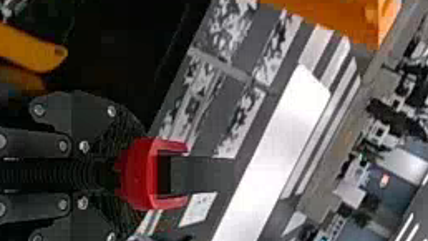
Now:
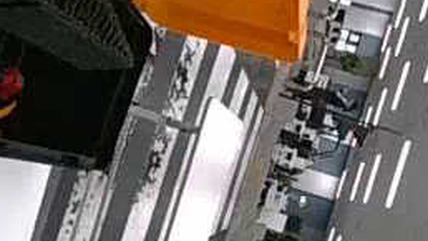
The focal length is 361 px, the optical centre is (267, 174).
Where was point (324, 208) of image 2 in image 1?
[406, 193]
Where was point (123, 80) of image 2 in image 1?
[174, 43]
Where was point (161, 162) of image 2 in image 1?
[246, 119]
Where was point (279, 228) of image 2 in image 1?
[355, 203]
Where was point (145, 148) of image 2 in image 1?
[232, 103]
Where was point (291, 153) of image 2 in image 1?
[382, 129]
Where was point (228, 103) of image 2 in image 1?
[323, 69]
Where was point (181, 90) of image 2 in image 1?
[276, 49]
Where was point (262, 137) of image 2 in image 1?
[355, 109]
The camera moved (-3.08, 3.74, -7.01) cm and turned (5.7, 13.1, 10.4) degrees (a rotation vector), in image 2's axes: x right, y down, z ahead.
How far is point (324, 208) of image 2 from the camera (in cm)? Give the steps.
Match in image 1: (406, 193)
Lens distortion: small
Without the rotation = (406, 193) rotated by (-5.7, -13.1, -10.4) degrees = (323, 210)
Shift in y = 210 − 208 = 2 px, too small to triangulate
Estimated depth ≈ 1316.6 cm
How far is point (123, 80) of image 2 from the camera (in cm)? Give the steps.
Match in image 1: (174, 43)
Lens distortion: small
Without the rotation = (174, 43) rotated by (-5.7, -13.1, -10.4) degrees = (62, 99)
Shift in x = 62 − 123 = -61 px
Pixels from centre = 62 − 267 = -205 px
Depth = (focal length × move right − pixels from centre × move ahead) / shift = (361 × (-3.08) − (-205) × (-7.01)) / (-61) = (-1111.88 − 1437.05) / (-61) = -2548.93 / (-61) = 41.8 cm
